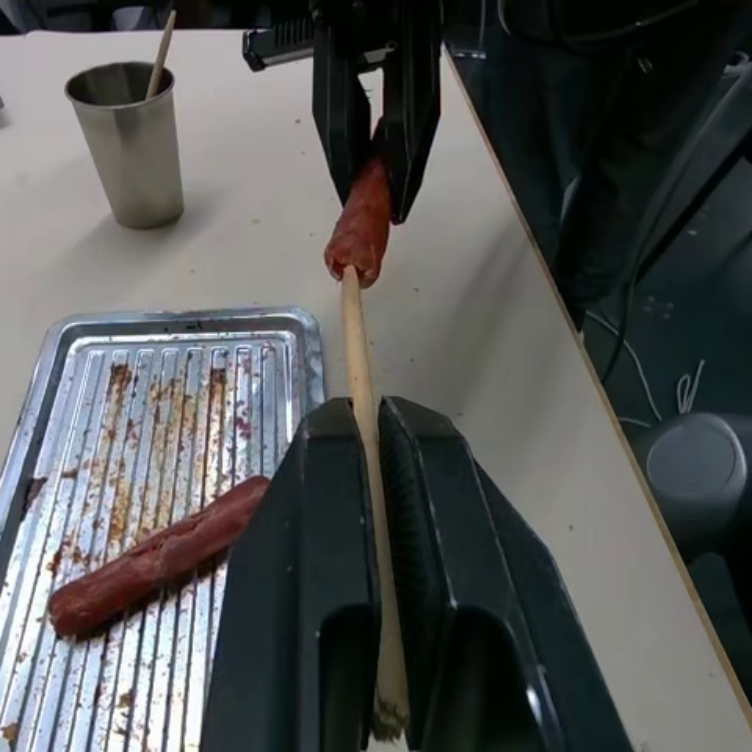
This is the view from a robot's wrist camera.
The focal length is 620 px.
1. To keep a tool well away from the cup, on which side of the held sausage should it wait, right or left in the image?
right
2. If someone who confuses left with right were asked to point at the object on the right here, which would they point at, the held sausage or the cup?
the cup
